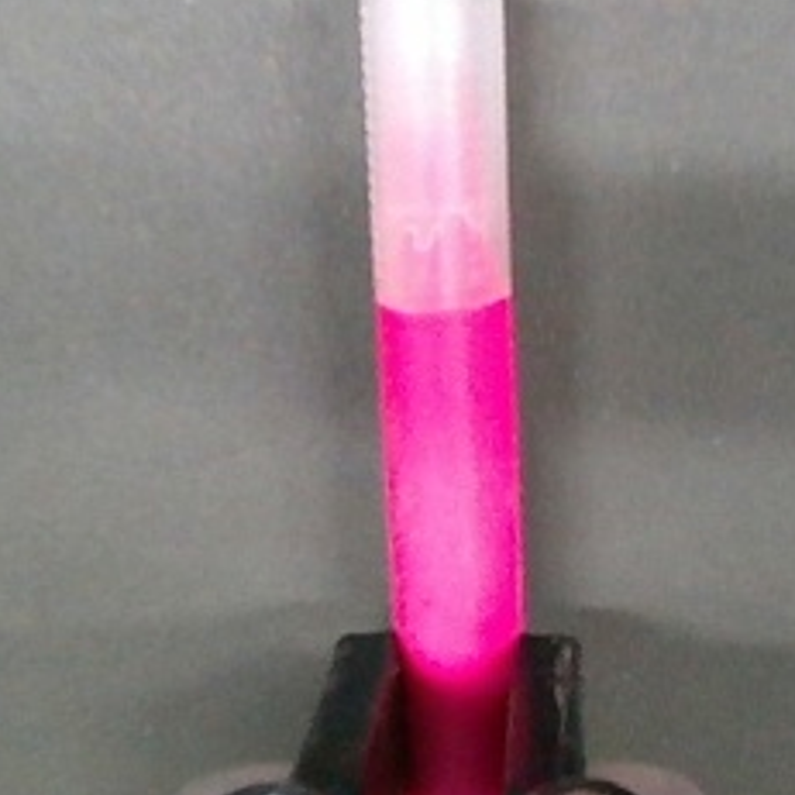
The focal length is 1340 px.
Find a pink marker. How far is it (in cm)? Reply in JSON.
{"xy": [442, 462], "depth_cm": 14.0}
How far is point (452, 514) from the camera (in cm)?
14.1
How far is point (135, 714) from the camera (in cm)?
17.8
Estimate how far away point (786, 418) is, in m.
0.17
